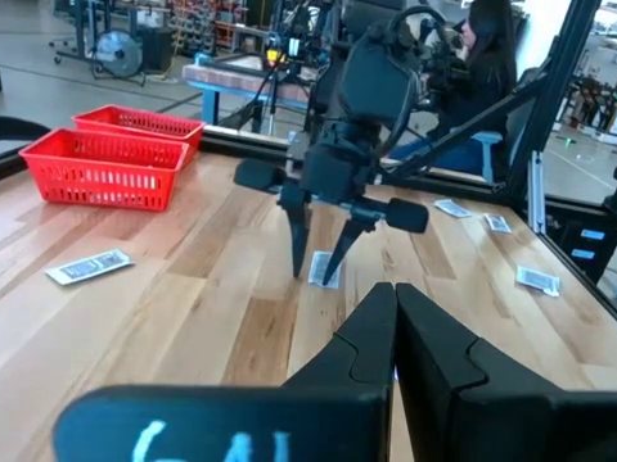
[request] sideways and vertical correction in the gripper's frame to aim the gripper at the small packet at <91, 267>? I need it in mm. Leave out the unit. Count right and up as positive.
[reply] (-256, -100)
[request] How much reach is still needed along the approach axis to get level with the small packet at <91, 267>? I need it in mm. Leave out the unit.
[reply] 245
